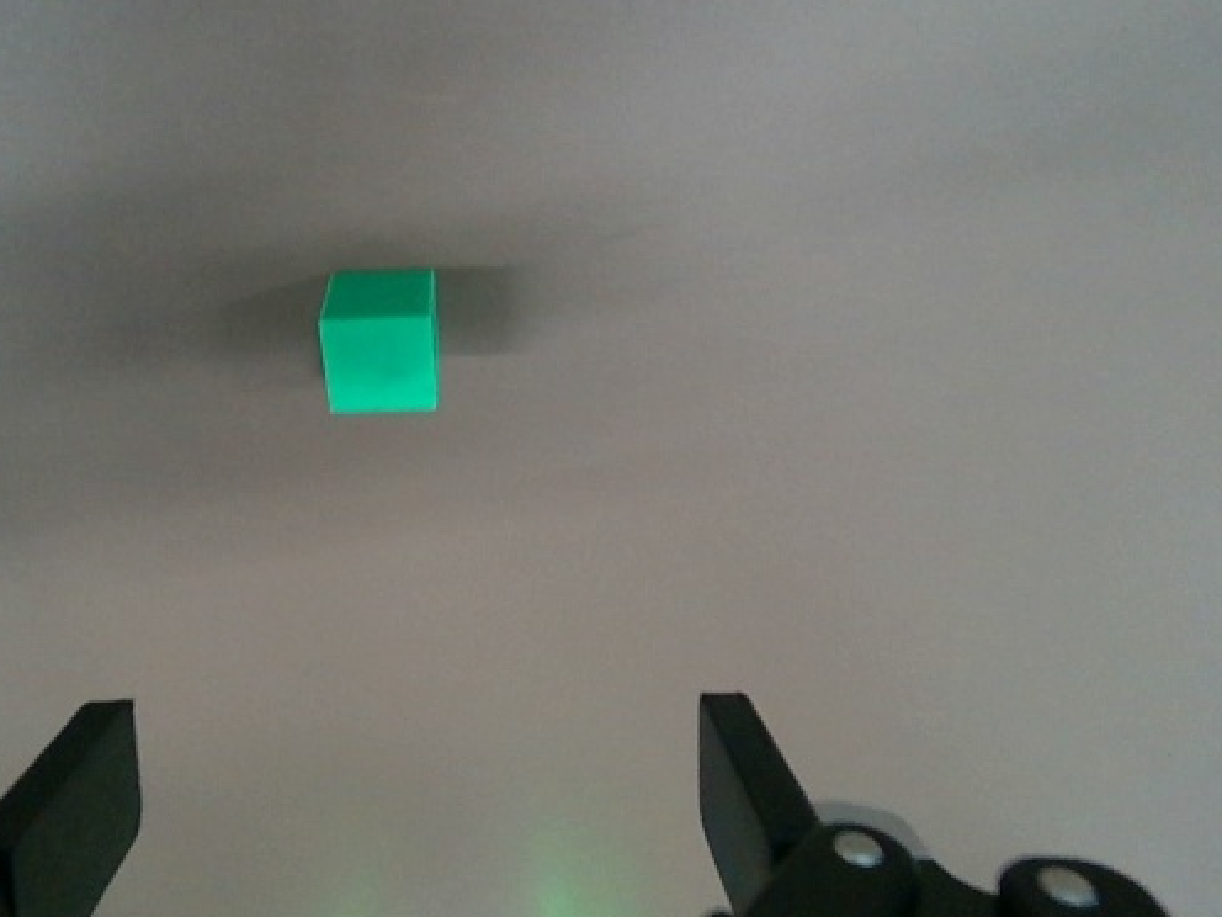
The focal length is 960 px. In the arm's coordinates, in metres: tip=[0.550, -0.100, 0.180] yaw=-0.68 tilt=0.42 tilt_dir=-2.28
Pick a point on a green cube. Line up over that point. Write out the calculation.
Green cube: at (375, 319)
Where the gripper would land: (450, 259)
Offset right in the image ≈ -0.023 m
Offset up in the image ≈ -0.005 m
Image right, in the arm's axes = (cos(yaw), sin(yaw)) = (cos(-0.68), sin(-0.68)) = (0.778, -0.629)
Image up, in the arm's axes = (-sin(yaw), cos(yaw)) = (0.629, 0.778)
Move = offset right × image right + offset up × image up = -0.023 × (0.778, -0.629) + (-0.005) × (0.629, 0.778) = (-0.021, 0.011) m
Goal = tip + move = (0.550, -0.100) + (-0.021, 0.011) = (0.529, -0.089) m
Length of the move = √((-0.021)² + 0.011²) = 0.024 m
Lined up already (within 0.02 m)? 0.024 ≥ 0.02, so no
